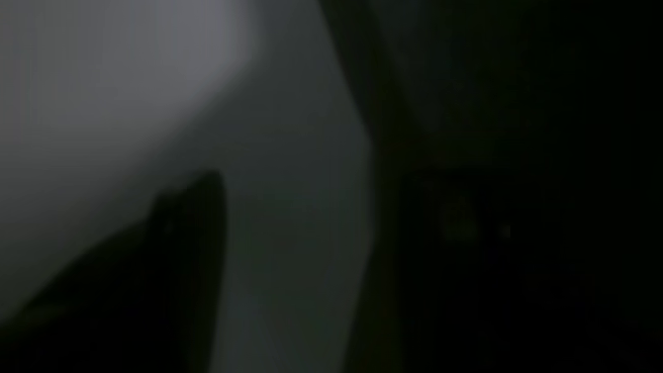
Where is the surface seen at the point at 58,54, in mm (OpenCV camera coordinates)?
(-54, -26, 111)

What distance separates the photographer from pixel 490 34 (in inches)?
4.73

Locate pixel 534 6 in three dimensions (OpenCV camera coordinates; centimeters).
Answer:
(4.3, -3.8, 12.0)

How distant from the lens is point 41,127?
0.111 m

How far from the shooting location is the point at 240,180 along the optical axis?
115mm

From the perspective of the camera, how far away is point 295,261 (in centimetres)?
11.6

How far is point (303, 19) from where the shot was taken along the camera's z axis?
11.8cm

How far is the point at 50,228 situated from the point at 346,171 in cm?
6.2

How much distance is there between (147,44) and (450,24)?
0.206 ft

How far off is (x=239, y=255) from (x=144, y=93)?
3.8 centimetres

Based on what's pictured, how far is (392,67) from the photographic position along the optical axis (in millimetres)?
121

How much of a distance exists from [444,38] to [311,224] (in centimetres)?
4.9

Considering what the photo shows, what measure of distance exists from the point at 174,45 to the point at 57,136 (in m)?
0.030

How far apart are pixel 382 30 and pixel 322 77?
0.016 meters

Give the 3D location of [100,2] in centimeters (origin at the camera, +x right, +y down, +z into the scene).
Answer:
(-4.6, -3.6, 11.1)

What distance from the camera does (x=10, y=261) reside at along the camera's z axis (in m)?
0.108

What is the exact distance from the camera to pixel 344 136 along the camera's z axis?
0.119 m

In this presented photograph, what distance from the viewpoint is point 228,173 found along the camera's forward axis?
11.5cm
